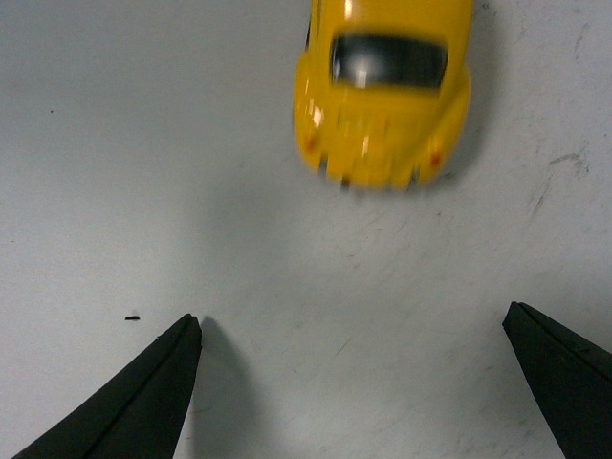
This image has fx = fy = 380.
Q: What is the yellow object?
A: It is a small toy car.
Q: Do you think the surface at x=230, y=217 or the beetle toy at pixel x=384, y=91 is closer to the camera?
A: The beetle toy at pixel x=384, y=91
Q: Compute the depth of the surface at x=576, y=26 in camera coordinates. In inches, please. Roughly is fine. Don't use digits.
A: Five inches
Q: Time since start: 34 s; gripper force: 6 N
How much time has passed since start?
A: 34 s have passed since the start.
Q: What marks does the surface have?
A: It has small dark scuffs, scratches and specks.
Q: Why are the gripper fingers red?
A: The gripper fingers aren't red; they are black.
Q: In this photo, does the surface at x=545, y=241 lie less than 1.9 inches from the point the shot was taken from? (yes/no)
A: No
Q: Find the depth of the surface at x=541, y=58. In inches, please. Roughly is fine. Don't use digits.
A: Five inches
